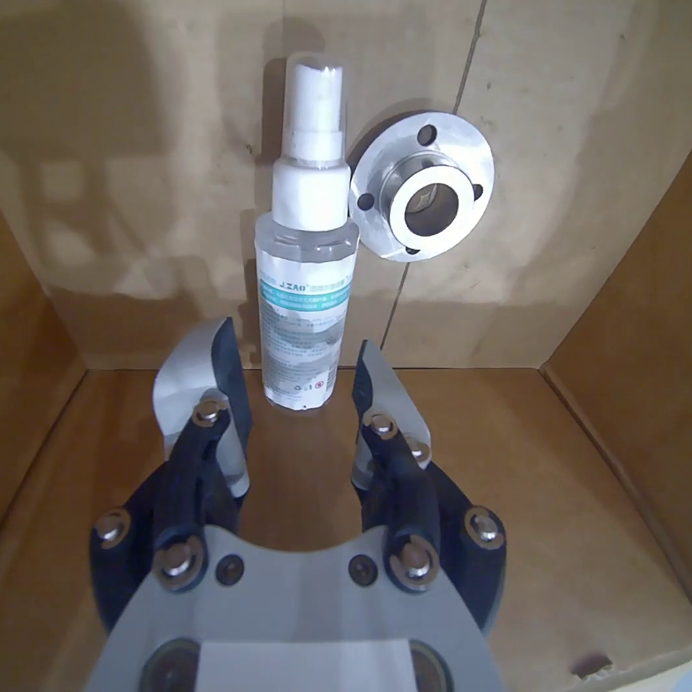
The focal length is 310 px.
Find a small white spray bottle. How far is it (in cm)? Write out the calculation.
Location: (307, 244)
Edges: (255, 231), (358, 231)
Apparent size = 358 - 255 = 103 px
Real size ≈ 3.8 cm
Distance = focal length * real size / apparent size = 310 * 3.8 / 103 = 11.4 cm
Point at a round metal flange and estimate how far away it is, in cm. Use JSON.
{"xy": [421, 188], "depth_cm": 10.6}
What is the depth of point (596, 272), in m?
0.154
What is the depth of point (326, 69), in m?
0.082
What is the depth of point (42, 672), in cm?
8.8
